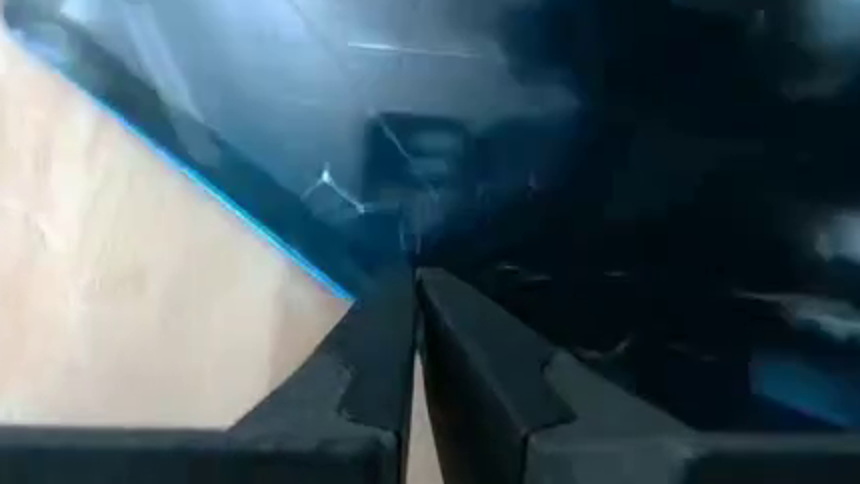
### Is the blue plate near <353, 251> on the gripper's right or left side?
left

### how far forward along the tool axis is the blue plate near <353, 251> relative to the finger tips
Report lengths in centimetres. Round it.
2

